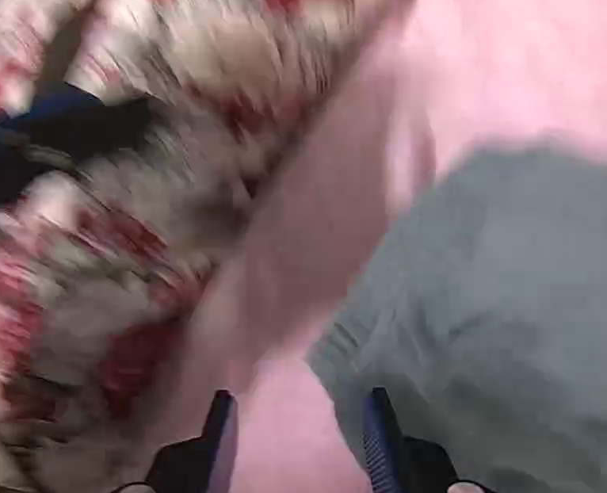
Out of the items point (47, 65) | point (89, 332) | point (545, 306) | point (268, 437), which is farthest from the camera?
point (47, 65)

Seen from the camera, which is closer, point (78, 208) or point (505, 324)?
point (505, 324)

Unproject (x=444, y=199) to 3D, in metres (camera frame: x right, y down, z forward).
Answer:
(0.047, -0.016, 0.160)

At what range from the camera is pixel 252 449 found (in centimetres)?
20.9

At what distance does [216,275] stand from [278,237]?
47 mm

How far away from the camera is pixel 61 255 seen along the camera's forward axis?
0.759ft

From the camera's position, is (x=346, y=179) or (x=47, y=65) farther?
(x=47, y=65)

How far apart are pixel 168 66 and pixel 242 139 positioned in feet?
0.18

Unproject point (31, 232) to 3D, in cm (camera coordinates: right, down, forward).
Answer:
(-14.8, -1.0, 23.7)

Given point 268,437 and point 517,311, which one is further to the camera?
point 268,437

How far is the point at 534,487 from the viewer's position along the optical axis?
0.12 meters

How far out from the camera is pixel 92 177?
0.23 meters

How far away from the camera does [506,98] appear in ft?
0.66

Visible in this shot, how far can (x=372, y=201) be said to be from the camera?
0.23 meters

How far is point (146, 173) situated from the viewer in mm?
234

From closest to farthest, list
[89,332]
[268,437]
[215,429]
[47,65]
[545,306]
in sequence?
[215,429]
[545,306]
[268,437]
[89,332]
[47,65]

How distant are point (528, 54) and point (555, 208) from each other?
3.99 inches

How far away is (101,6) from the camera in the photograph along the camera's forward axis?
11.11 inches

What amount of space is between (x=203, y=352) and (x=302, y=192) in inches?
4.04

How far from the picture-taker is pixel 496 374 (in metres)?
0.13

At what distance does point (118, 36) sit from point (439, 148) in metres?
0.18

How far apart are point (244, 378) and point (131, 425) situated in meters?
0.09

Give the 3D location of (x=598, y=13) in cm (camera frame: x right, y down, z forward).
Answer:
(14.0, -11.4, 18.2)
